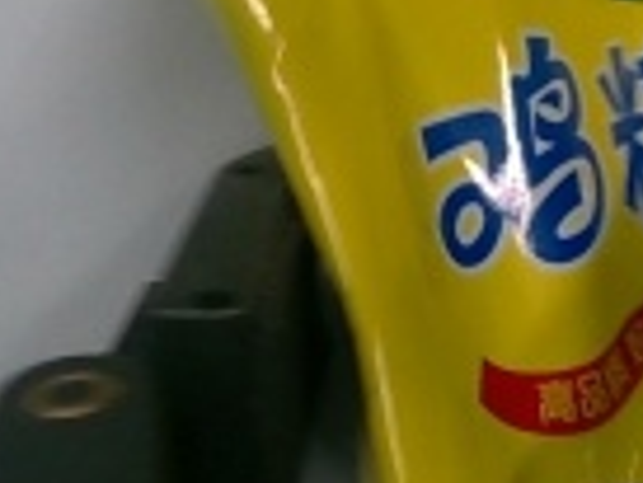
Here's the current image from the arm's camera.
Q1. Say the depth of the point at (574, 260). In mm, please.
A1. 93 mm

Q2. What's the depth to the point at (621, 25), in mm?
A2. 99 mm

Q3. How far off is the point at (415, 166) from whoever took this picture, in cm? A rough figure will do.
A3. 9 cm

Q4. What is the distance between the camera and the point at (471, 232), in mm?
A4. 85 mm

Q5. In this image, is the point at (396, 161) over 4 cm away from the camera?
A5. Yes

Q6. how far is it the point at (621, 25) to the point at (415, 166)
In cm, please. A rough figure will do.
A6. 3 cm

